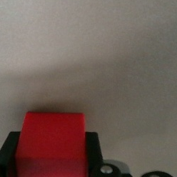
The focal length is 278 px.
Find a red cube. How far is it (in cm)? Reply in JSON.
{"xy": [51, 157], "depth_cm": 13.3}
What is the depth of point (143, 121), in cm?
16.0
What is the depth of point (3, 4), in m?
0.14
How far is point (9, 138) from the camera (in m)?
0.15
